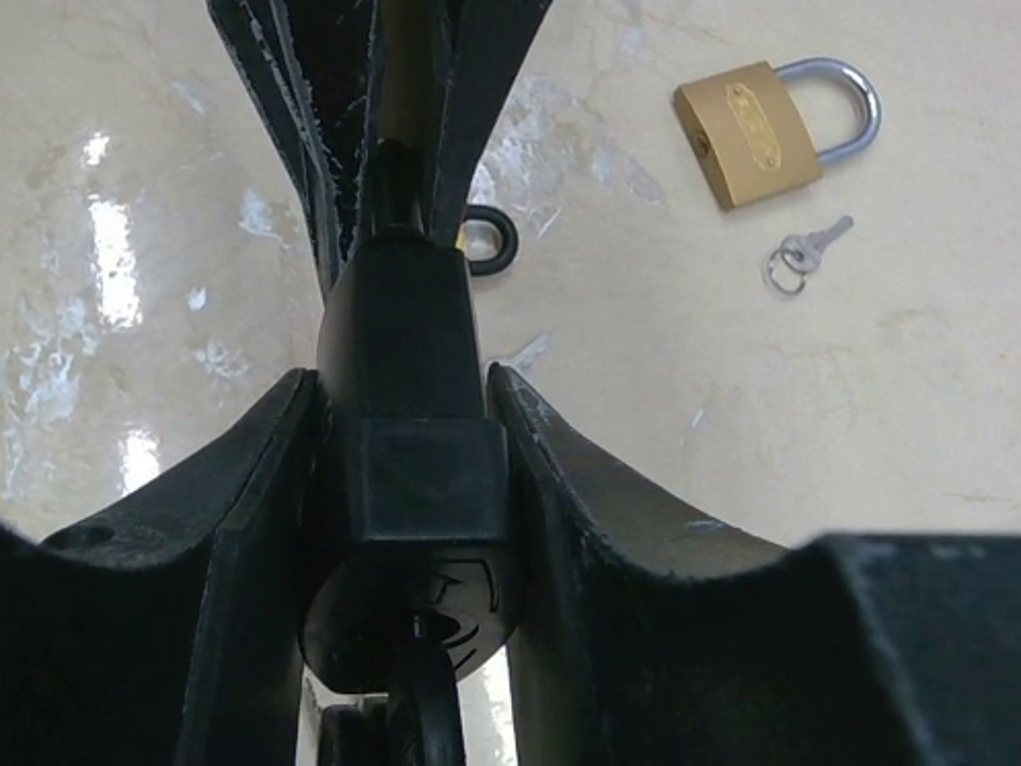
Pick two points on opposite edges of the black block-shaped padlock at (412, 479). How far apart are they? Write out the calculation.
Physical span ≈ 5.3 cm
Edge pixels: (412, 237), (412, 633)
Span in pixels = 633 - 237 = 396 px
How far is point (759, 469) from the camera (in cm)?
37.0
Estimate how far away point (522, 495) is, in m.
0.104
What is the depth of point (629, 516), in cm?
8.0
